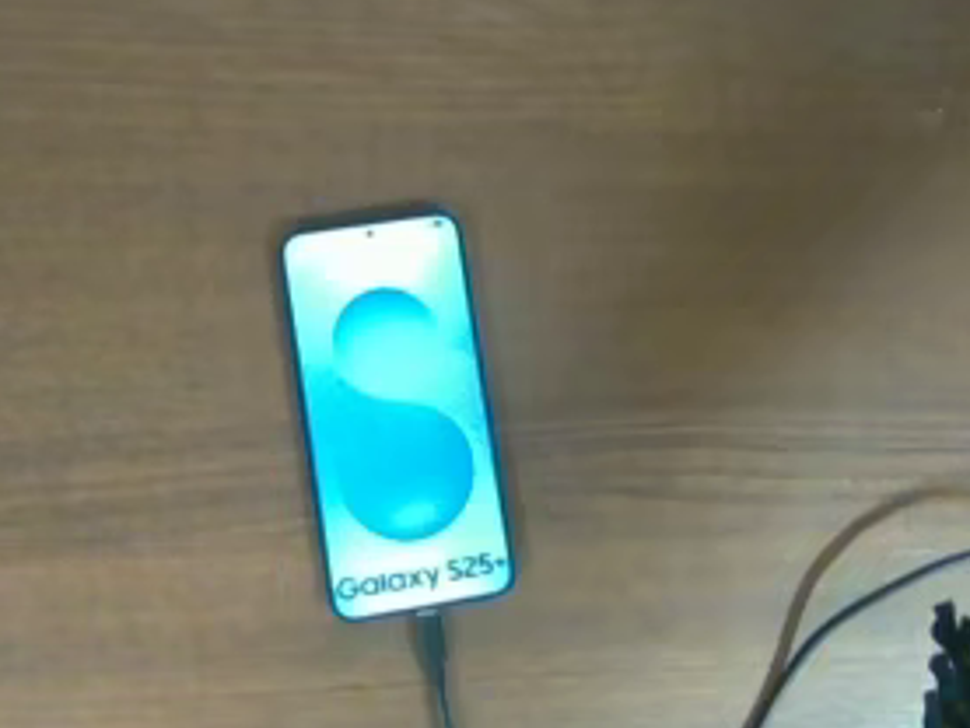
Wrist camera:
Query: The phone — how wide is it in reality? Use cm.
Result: 7.4
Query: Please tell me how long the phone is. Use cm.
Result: 15.9
